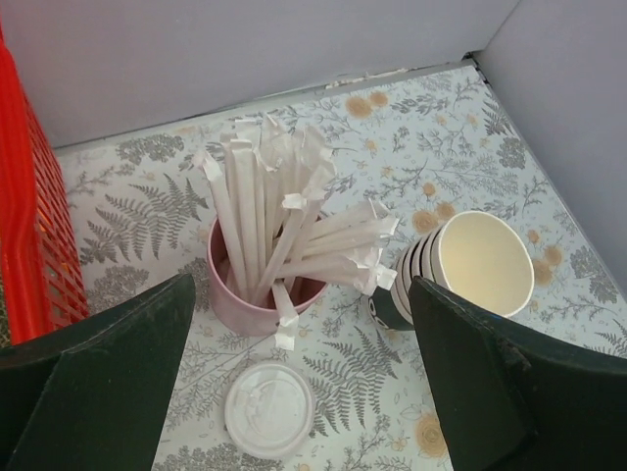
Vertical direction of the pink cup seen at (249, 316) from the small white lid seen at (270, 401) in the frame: up
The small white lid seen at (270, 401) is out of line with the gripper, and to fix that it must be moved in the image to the right.
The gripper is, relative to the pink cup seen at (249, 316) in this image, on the right.
